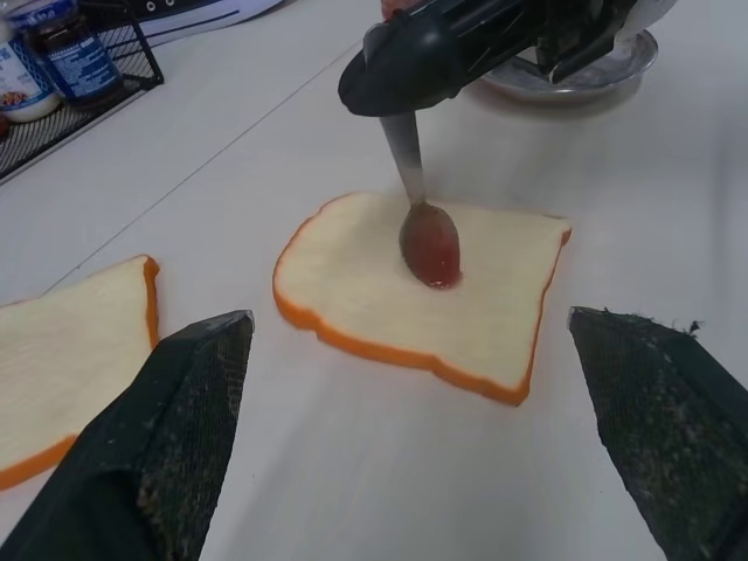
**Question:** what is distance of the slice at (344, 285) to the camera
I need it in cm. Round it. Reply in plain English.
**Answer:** The depth of the slice at (344, 285) is 24 cm.

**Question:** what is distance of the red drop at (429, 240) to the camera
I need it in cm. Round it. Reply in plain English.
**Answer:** The depth of the red drop at (429, 240) is 23 cm.

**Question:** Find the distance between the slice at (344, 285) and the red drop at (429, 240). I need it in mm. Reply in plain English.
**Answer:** The slice at (344, 285) and the red drop at (429, 240) are 51 mm apart.

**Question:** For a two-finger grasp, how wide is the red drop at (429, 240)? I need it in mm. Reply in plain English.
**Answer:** In reality, the red drop at (429, 240) is 30 mm wide.

